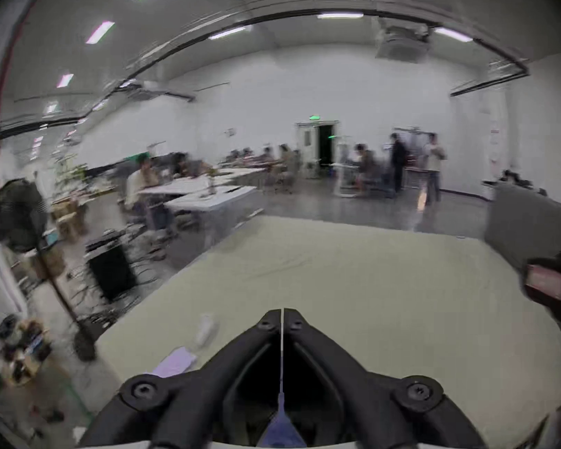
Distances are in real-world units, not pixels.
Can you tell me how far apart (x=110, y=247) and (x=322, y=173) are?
7.044 meters

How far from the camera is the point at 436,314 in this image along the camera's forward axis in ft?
1.787

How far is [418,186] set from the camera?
19.524ft

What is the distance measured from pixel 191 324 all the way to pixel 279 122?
7442 mm

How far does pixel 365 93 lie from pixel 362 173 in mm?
3888

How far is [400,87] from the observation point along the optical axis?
490.4 centimetres

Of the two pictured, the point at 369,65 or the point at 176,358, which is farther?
the point at 369,65

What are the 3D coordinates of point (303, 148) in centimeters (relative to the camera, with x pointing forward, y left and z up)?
(683.8, -84.3, 279.1)

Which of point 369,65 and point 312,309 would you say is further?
point 369,65

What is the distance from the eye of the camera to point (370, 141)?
5.989m

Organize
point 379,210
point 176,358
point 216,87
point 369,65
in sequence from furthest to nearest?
point 216,87 → point 369,65 → point 379,210 → point 176,358

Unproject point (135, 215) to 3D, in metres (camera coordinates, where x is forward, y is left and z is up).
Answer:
(2.056, 1.832, 0.115)

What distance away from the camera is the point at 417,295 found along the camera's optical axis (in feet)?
2.185

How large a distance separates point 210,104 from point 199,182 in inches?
295.27

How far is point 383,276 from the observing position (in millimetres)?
822

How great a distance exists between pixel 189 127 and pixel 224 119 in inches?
79.94

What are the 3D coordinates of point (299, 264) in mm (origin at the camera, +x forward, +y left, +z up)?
(950, -94, -198)

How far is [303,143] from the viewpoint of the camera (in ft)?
22.250

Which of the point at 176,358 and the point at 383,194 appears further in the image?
the point at 383,194

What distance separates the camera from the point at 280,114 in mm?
6626

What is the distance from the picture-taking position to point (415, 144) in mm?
5466

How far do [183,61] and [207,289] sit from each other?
942.7cm

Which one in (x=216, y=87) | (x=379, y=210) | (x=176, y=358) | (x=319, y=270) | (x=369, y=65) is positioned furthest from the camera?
(x=216, y=87)
